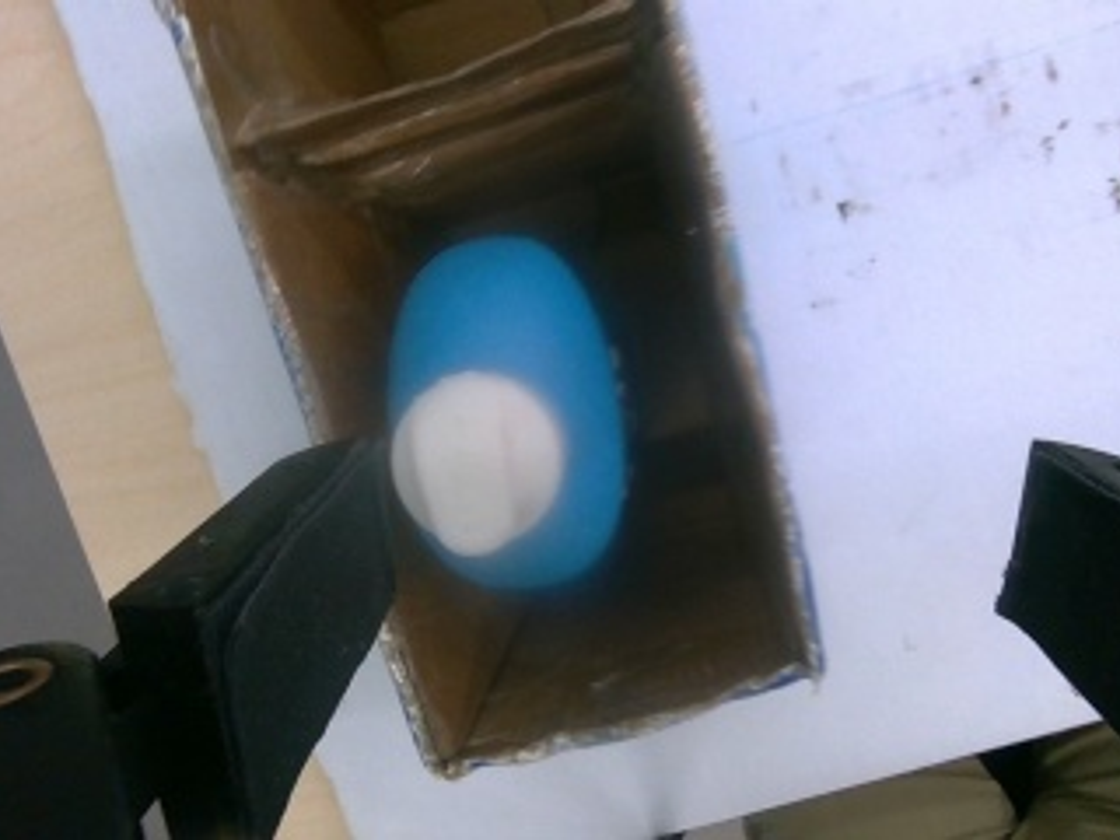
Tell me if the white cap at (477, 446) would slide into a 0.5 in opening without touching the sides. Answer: no
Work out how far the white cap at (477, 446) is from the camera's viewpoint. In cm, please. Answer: 13.8 cm
